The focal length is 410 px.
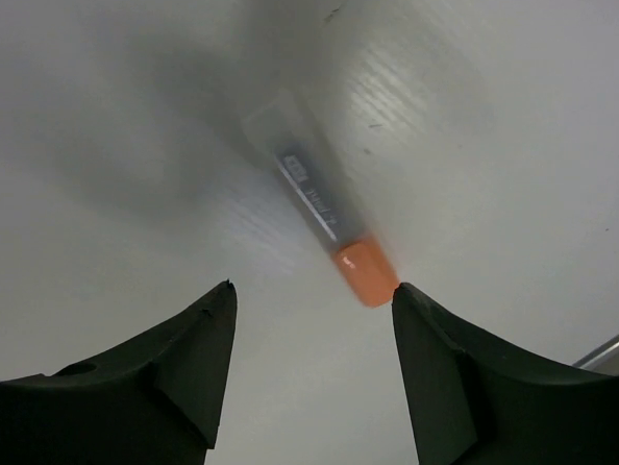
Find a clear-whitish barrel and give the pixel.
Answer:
(303, 175)

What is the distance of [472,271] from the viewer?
0.736 ft

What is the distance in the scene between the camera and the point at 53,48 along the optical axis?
151 mm

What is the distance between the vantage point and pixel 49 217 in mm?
188

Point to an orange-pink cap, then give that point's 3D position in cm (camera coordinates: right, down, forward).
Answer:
[364, 271], at (2.7, 1.9, 20.0)

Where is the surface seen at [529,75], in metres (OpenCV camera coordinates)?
(0.093, -0.066, 0.168)

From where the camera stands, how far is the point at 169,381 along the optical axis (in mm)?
82

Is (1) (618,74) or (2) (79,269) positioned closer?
(1) (618,74)

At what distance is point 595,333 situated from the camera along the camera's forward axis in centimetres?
26.2

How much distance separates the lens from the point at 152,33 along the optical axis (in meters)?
0.151

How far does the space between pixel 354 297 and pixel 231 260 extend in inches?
2.79

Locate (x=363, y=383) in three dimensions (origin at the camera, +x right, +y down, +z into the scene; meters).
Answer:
(0.035, 0.099, 0.270)

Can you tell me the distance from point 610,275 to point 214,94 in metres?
0.241

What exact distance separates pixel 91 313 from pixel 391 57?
195 millimetres

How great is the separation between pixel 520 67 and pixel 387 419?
0.243 metres

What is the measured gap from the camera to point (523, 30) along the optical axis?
0.158 m

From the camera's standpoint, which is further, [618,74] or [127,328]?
[127,328]

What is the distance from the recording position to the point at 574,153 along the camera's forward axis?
0.189 meters

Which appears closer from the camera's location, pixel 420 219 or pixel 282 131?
pixel 282 131
